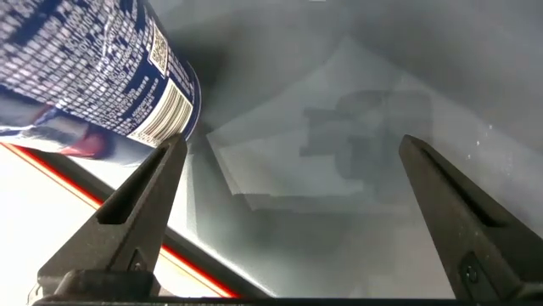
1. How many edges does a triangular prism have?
Nine
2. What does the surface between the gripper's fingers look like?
Smooth, shiny and grey
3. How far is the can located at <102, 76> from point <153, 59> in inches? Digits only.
0.8
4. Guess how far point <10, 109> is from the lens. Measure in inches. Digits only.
2.7
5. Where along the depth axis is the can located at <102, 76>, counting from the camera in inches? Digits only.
3.2
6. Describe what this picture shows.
A dark blue can with white printing and a barcode is at the upper left on a shiny grey surface, with two black gripper fingers reaching in from below.
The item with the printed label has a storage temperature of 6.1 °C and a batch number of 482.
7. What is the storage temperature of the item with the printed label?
6.1 °C
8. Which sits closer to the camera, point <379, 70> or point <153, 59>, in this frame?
point <153, 59>
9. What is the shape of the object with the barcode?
Cylinder
